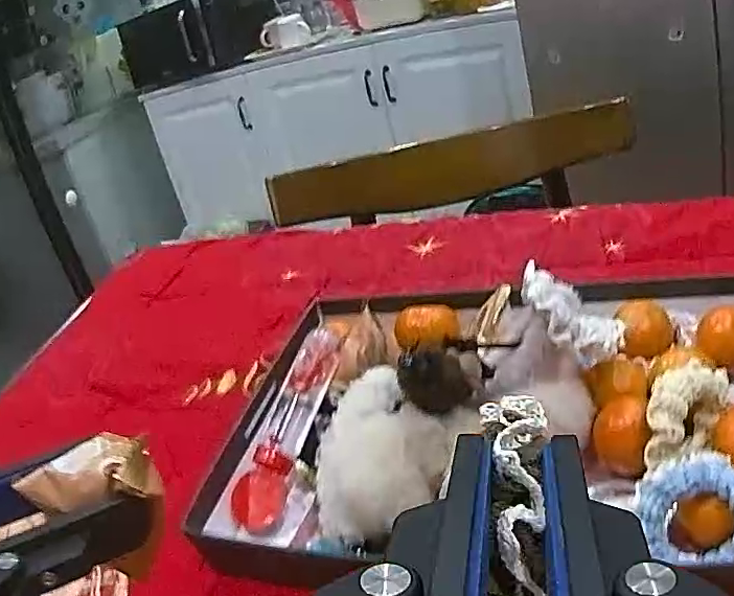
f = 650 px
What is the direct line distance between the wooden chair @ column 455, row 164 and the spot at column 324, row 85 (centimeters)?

110.8

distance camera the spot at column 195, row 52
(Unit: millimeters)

1893

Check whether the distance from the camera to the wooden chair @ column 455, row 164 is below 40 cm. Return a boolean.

false

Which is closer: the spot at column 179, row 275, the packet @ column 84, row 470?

packet @ column 84, row 470

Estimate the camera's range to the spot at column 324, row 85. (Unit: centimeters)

183.9

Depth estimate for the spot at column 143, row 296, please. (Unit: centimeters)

67.9

